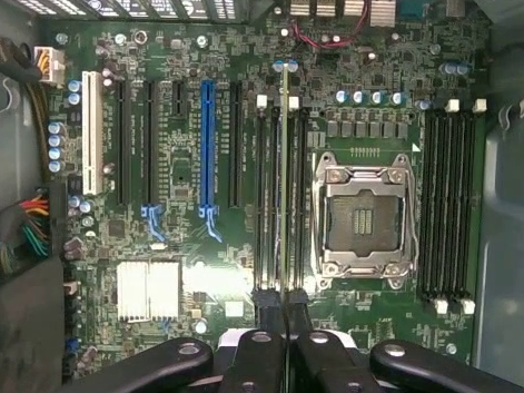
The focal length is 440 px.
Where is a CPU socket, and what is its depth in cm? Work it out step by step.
Position in the image: (364, 236)
Endpoints: (363, 277), (365, 165)
Apparent size = sqrt((365 - 363)^2 + (277 - 165)^2) = 112 px
Actual size ≈ 8.4 cm
Distance from the camera = focal length * actual size / apparent size = 440 * 8.4 / 112 = 33.0 cm
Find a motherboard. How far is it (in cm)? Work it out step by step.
Position in the image: (233, 160)
Endpoints: (69, 196), (480, 180)
Apparent size = sqrt((480 - 69)^2 + (196 - 180)^2) = 411 px
Actual size ≈ 30.5 cm
Distance from the camera = focal length * actual size / apparent size = 440 * 30.5 / 411 = 32.7 cm
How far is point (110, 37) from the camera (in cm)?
31.5
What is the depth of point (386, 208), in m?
0.327
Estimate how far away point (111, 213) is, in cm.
32.4
